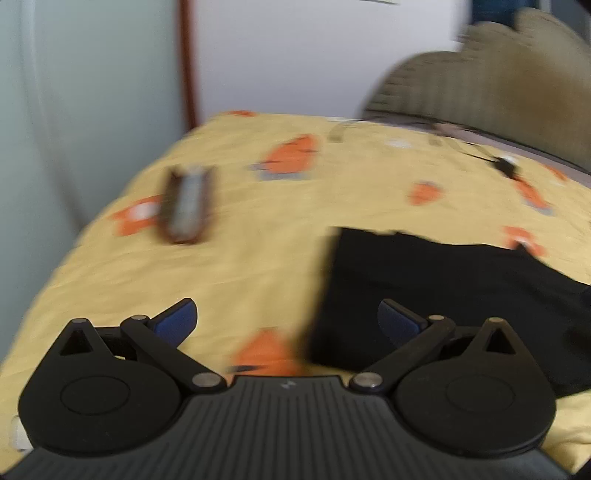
Q: How far from the camera would you say the spot at (485, 237) is (cm)? Leave out the unit.
A: 34.3
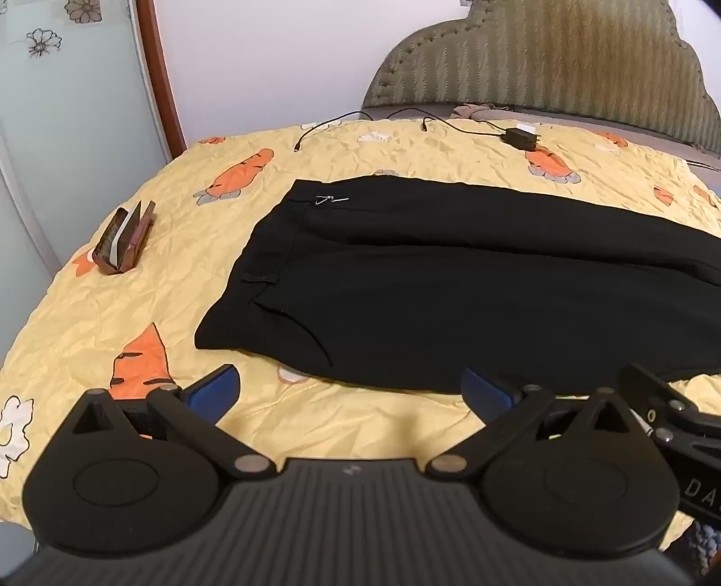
Q: How far from the camera would you say the spot at (376, 144) is (cm)? Leave out the unit.
A: 63.5
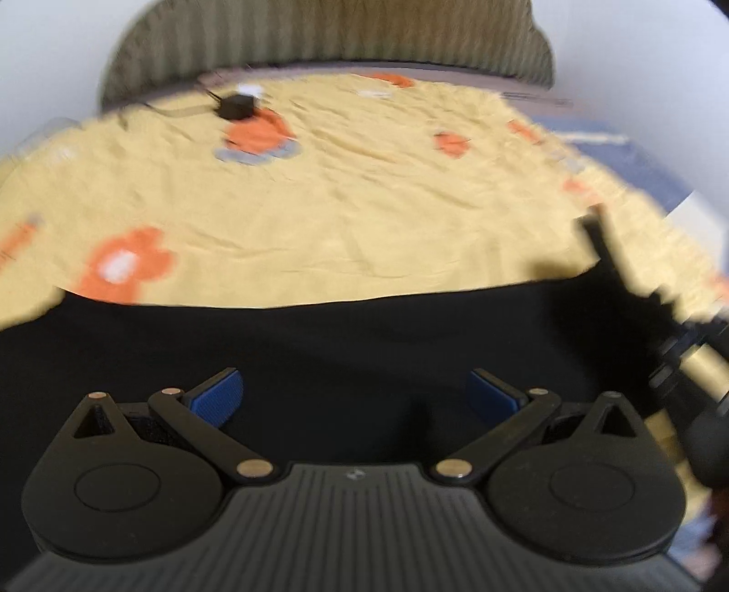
Q: How far from the camera would you say the spot at (348, 187) is (cm)? Leave out the unit.
A: 33.0
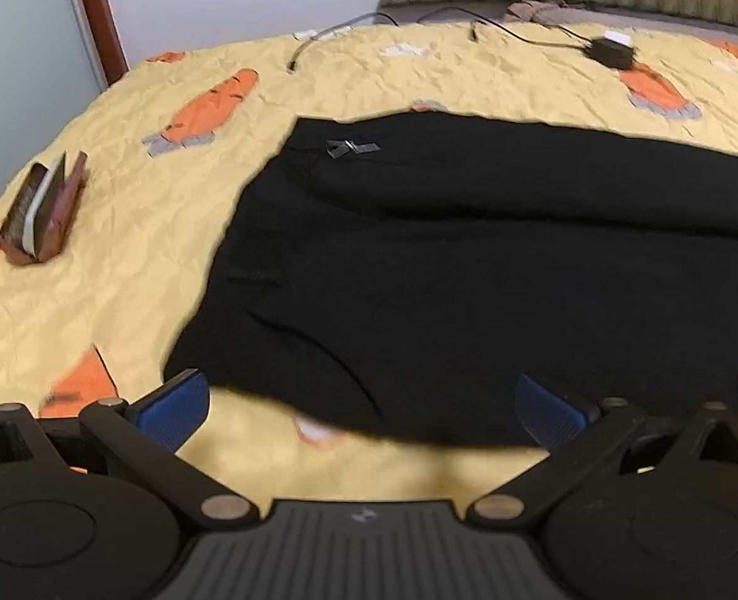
Q: How far from the camera would you say the spot at (617, 239) is (cm)? Leave out the unit.
A: 30.2
